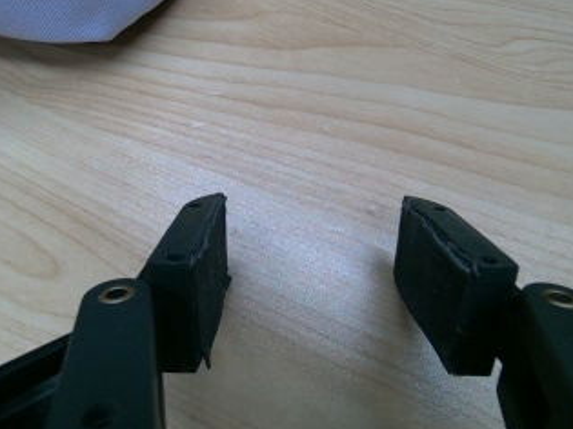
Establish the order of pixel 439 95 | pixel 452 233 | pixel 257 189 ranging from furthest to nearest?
pixel 439 95 > pixel 257 189 > pixel 452 233

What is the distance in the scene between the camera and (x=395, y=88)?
145 millimetres

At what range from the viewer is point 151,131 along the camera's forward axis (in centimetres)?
13.2

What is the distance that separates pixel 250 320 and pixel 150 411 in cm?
5.7

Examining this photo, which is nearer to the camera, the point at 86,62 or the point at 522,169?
the point at 522,169

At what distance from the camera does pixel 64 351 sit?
6.5 centimetres

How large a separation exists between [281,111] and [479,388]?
0.329ft

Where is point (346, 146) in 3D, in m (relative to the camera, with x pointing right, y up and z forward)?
(0.020, 0.022, 0.131)

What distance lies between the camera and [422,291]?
0.082 metres

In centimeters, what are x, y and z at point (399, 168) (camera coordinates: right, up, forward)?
(3.6, 1.5, 12.7)

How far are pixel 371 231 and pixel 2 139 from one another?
12.4 cm

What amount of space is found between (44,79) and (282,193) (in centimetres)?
10.1

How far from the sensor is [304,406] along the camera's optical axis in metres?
0.092

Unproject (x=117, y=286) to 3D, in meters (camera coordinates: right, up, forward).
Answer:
(-0.029, -0.012, 0.067)

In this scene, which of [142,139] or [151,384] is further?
[142,139]

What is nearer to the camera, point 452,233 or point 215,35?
point 452,233

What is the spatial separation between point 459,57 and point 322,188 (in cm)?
8.4

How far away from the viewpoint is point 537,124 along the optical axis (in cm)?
13.8

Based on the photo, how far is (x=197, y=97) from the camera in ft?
0.460

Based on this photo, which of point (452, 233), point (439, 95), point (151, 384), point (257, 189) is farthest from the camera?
point (439, 95)

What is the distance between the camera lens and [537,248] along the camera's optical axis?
0.373 ft

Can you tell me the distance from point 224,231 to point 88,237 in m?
0.044

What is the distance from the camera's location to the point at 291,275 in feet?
0.354
